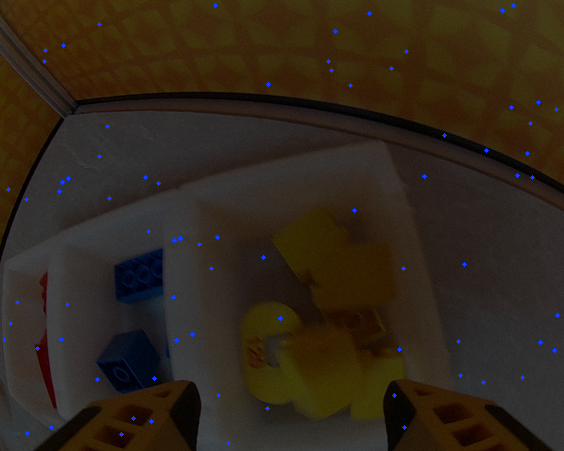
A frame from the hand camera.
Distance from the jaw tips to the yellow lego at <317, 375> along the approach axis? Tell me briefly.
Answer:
The yellow lego at <317, 375> is 0.042 m ahead.
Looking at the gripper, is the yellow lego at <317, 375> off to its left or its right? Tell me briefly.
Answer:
Looks like right.
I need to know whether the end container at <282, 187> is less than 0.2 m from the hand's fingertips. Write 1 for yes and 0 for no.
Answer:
1
